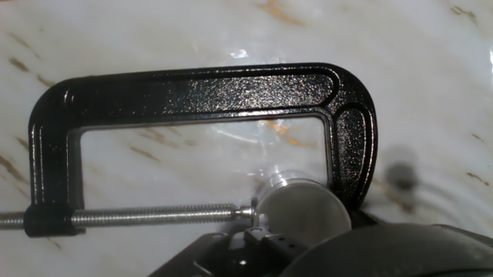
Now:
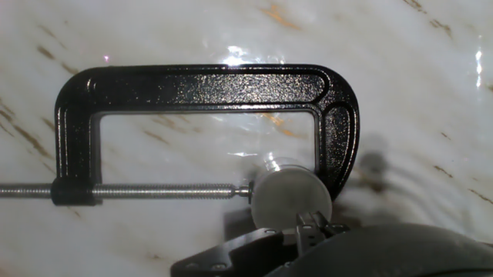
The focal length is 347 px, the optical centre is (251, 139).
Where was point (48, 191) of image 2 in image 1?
[21, 221]
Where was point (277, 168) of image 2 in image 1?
[284, 183]
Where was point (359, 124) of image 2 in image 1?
[376, 128]
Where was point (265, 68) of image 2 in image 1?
[264, 70]
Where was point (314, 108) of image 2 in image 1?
[323, 112]
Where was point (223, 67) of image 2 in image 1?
[216, 70]
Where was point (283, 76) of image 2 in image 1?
[286, 77]
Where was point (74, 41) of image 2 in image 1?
[50, 50]
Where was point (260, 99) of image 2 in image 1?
[260, 105]
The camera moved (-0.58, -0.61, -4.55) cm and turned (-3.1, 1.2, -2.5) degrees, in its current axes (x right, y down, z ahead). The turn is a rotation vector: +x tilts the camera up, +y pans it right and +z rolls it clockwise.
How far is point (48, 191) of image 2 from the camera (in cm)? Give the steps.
Match in image 1: (21, 221)
Lens distortion: small
Corrected for the turn = (21, 221) rotated by (3.1, -1.2, 2.5) degrees = (10, 192)
Disparity in x = 10 - 48 = -38 px
Pixels from centre = 10 - 251 = -241 px
Depth = (focal length * move right - pixels from centre * move ahead) / disparity = (347 * (-0.58) - (-241) * (-4.55)) / (-38) = (-201.26 - 1096.55) / (-38) = -1297.81 / (-38) = 34.2 cm
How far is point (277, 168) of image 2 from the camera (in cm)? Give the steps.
Match in image 1: (284, 183)
Lens distortion: small
Corrected for the turn = (284, 183) rotated by (3.1, -1.2, 2.5) degrees = (275, 165)
Disparity in y = 165 - 168 = -3 px, too small to triangulate
Depth by eye: about 28.9 cm
